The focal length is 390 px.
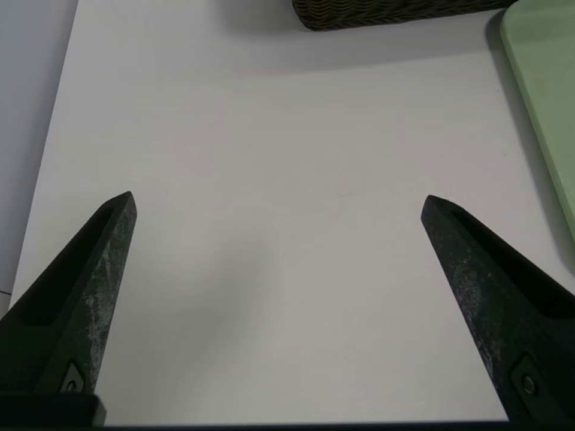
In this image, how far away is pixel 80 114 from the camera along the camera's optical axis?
366 millimetres

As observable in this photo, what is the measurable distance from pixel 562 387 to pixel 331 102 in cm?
30.5

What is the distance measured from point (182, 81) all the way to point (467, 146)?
0.263 metres

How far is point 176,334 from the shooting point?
0.904 feet

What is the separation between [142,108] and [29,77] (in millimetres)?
117

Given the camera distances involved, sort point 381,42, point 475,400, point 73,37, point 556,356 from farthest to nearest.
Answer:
point 73,37 > point 381,42 > point 475,400 > point 556,356

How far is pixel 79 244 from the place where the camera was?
9.2 cm

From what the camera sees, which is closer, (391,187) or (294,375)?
(294,375)

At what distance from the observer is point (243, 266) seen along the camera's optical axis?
11.54 inches

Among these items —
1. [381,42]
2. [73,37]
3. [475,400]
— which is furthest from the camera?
[73,37]

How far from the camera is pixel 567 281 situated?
0.274 metres

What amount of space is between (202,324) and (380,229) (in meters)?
0.150

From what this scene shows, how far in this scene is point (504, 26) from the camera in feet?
1.149

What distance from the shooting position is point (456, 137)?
324 millimetres

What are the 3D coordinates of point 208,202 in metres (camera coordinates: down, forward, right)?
(-0.011, 0.317, -0.066)

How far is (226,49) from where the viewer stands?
0.383 m

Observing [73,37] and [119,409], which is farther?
[73,37]

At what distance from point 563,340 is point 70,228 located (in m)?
0.339

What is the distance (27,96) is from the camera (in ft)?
1.153

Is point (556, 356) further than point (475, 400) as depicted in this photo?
No

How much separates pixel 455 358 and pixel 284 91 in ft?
0.835

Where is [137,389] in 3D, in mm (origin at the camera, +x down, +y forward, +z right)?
(124, 262, -106)

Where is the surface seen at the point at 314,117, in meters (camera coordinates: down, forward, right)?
(-0.086, 0.343, 0.023)
